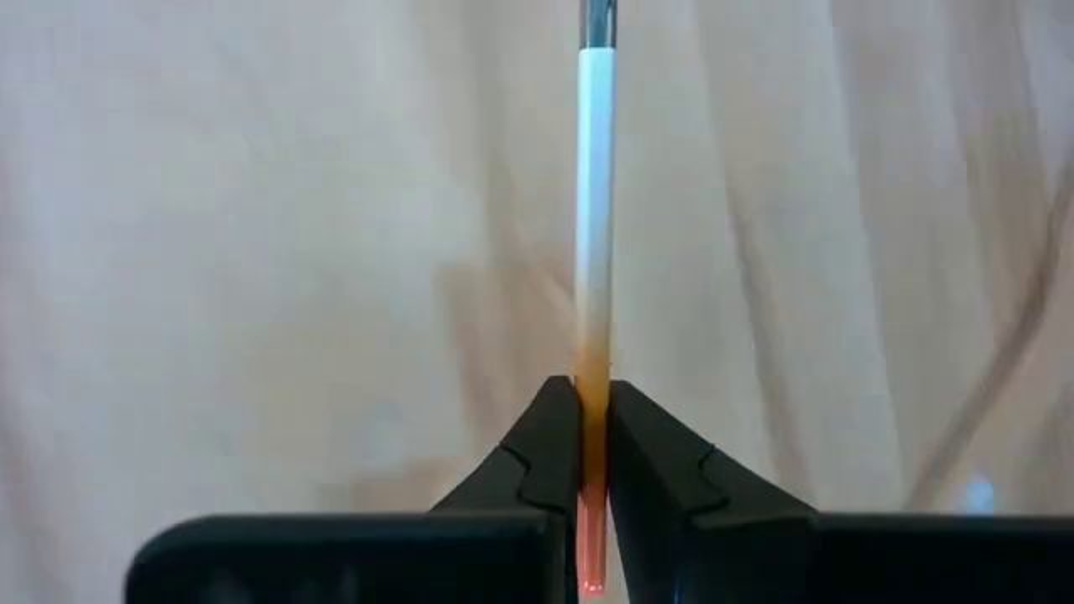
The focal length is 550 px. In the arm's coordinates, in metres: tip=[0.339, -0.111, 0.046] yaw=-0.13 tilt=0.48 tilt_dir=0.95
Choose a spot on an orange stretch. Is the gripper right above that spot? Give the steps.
Orange stretch: at (591, 373)
Where the gripper would land: (545, 388)
Error right in the picture ≈ -0.006 m (measured parallel to the ground, though from here the point appears right of the landing spot)
Error up in the picture ≈ 0.007 m
Picture right, in the arm's axes = (cos(yaw), sin(yaw)) = (cos(-0.13), sin(-0.13)) = (0.992, -0.130)
Picture up, in the arm's axes = (-sin(yaw), cos(yaw)) = (0.130, 0.992)
Move = error right × picture right + error up × picture up = -0.006 × (0.992, -0.130) + 0.007 × (0.130, 0.992) = (-0.005, 0.008) m
Target = tip + move = (0.339, -0.111) + (-0.005, 0.008) = (0.334, -0.103) m
Distance to move = √((-0.005)² + 0.008²) = 0.009 m
Lined up (within 0.02 m)? 0.009 < 0.02, so yes
